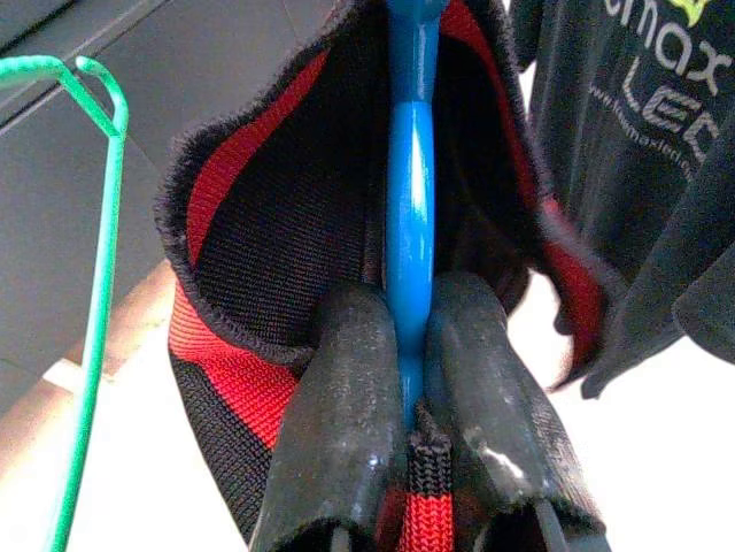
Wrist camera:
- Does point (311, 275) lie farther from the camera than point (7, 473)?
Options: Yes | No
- No
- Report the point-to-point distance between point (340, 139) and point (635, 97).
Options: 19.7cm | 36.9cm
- 36.9cm
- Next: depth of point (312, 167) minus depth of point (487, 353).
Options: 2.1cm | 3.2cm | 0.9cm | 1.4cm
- 3.2cm
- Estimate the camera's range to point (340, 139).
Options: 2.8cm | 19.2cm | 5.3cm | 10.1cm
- 10.1cm
